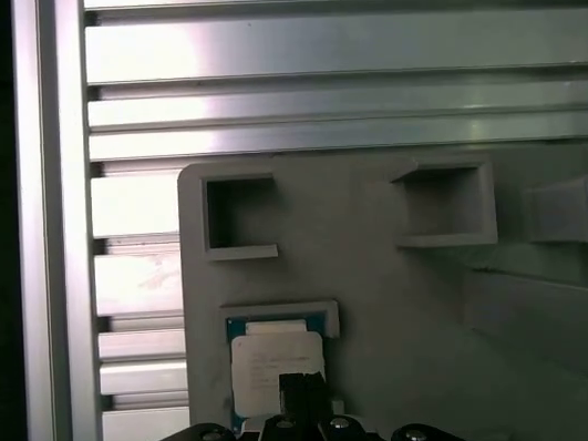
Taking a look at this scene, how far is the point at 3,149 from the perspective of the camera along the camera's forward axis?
3.335ft

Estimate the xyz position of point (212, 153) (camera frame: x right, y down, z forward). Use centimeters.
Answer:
(-4.3, -3.5, 22.7)

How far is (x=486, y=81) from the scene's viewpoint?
0.786 ft

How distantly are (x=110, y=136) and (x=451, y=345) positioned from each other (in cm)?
20.5

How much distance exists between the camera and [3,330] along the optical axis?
3.286 ft

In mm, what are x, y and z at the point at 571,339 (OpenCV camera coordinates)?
(95, 41, 152)

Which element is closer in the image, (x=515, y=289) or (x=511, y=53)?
(x=515, y=289)

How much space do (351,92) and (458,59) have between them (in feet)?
0.200

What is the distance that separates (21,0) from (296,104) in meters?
0.154

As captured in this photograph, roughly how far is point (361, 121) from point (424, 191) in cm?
4.9

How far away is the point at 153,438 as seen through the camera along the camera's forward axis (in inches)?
8.63

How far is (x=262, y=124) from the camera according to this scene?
230 mm

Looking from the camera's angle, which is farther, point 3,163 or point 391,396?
point 3,163

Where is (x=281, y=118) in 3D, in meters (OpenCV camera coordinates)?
(-0.006, -0.054, 0.232)

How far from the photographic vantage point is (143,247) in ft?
0.737

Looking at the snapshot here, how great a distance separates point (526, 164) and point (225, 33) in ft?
0.565

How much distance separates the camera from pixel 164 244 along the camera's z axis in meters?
0.225

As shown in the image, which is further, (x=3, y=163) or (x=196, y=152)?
(x=3, y=163)

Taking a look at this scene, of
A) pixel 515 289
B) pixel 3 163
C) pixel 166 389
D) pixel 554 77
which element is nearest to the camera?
pixel 515 289

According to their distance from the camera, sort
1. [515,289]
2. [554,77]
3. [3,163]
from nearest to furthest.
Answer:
[515,289]
[554,77]
[3,163]

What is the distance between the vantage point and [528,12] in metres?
0.242

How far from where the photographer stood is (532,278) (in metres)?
0.178

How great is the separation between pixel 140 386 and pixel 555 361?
18.6 centimetres
